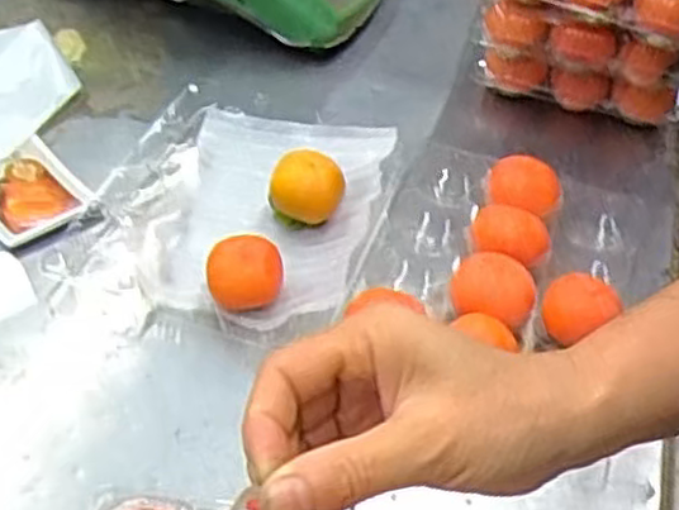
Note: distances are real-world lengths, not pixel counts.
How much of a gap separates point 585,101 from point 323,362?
0.502 m

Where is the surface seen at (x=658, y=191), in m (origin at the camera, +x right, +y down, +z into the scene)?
(0.236, -0.047, 0.658)

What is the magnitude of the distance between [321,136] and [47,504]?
326mm

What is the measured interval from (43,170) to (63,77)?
98mm

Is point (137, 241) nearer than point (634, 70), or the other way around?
point (137, 241)

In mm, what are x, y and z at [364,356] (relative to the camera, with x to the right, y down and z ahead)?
(8, 33, 302)

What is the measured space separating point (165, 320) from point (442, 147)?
0.248 m

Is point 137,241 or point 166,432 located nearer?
point 166,432

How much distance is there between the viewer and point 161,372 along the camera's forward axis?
53.4 centimetres

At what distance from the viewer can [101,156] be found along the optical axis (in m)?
0.690

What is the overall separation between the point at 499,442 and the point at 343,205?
332 millimetres

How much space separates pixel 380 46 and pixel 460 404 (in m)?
0.544

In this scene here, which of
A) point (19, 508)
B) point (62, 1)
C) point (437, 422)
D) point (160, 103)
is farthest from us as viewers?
point (62, 1)

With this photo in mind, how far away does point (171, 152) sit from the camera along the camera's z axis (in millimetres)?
676

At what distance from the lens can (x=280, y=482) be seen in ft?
0.918

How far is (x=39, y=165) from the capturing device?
66.7 centimetres

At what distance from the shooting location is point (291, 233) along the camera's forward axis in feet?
1.997

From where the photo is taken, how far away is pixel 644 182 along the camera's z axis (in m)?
0.670

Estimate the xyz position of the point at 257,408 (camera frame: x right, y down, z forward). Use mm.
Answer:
(-26, 49, 296)

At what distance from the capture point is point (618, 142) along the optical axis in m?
0.722

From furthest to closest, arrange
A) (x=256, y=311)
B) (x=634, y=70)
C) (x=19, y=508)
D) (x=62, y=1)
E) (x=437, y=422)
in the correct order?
(x=62, y=1) > (x=634, y=70) > (x=256, y=311) > (x=19, y=508) > (x=437, y=422)

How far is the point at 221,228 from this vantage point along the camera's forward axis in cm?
62.8

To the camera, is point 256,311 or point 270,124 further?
point 270,124
